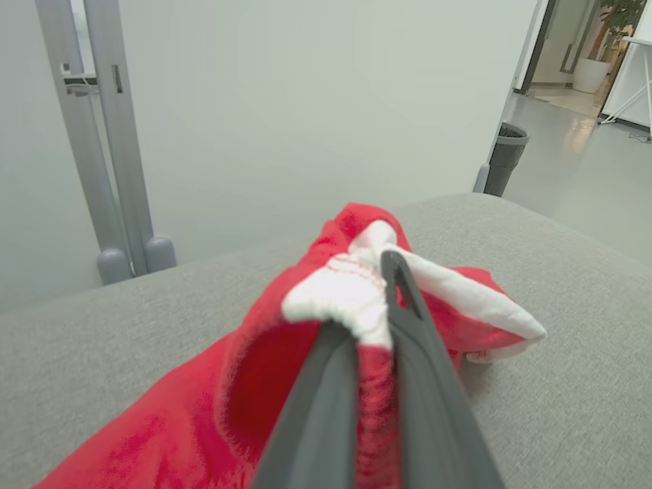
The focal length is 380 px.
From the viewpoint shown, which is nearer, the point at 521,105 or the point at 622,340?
the point at 622,340

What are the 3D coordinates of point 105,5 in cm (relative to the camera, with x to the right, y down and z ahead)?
(-25.7, -28.0, 45.1)

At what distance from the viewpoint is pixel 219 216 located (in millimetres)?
681

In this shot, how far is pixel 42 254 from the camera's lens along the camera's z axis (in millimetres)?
552

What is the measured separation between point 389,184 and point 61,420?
0.79 meters

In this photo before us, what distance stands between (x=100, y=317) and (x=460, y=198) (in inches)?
20.45

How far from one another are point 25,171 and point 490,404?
0.58 metres

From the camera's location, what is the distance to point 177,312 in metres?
0.32

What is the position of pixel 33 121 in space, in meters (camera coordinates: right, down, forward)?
(-0.349, -0.148, 0.470)

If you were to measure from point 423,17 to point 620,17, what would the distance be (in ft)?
13.79

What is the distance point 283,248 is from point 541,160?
2.27m

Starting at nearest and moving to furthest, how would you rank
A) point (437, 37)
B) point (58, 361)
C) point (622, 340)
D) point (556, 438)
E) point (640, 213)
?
point (556, 438), point (58, 361), point (622, 340), point (437, 37), point (640, 213)

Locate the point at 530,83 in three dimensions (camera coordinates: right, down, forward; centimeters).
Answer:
(210.2, -166.7, 358.8)

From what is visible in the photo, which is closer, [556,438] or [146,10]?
[556,438]

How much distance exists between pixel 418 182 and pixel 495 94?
336mm

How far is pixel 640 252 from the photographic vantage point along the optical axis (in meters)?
1.35

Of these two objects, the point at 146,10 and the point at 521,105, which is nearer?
the point at 146,10

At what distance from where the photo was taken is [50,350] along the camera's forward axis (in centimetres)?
27.9

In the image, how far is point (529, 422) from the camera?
0.25 metres

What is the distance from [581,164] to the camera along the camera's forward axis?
7.106 feet

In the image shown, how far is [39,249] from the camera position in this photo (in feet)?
1.79

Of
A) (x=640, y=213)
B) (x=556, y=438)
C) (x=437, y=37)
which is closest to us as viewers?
(x=556, y=438)

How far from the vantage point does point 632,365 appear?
30.0 centimetres
